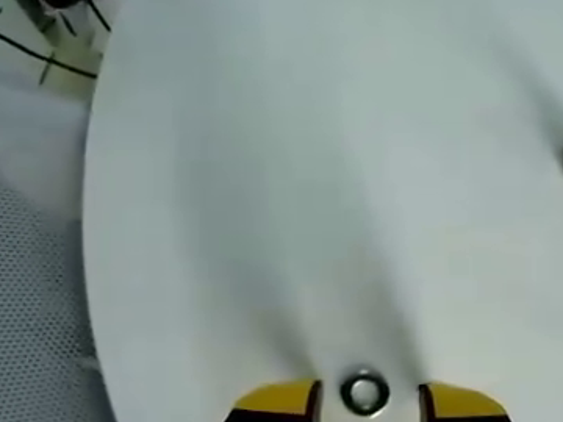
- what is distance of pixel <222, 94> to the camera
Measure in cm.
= 18.0
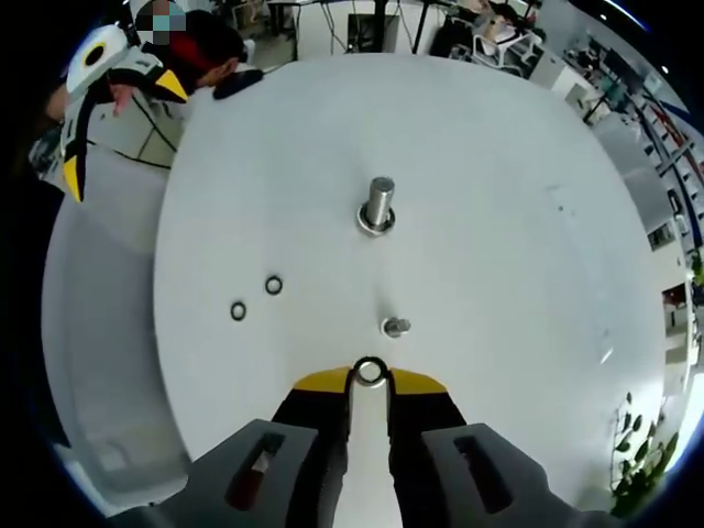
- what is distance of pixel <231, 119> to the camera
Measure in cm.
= 28.4
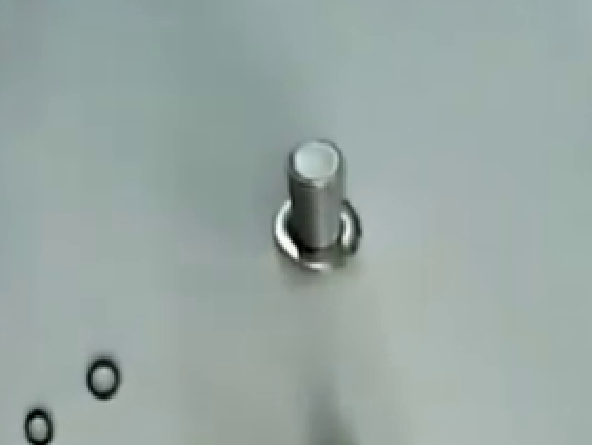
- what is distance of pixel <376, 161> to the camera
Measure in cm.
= 21.9
